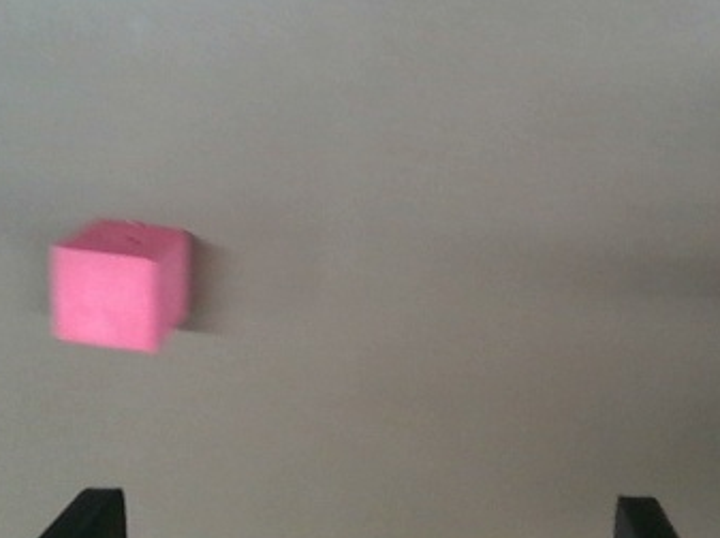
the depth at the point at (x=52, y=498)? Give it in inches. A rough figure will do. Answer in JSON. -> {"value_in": 24}
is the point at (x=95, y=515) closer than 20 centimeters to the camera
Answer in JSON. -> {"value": true}
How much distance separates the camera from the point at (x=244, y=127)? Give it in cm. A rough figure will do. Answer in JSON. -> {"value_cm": 51}
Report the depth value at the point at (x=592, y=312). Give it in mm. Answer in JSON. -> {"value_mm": 525}
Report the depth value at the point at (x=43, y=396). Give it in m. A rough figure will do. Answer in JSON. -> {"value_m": 0.59}
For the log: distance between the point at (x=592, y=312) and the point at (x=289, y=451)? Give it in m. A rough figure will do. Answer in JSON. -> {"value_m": 0.23}
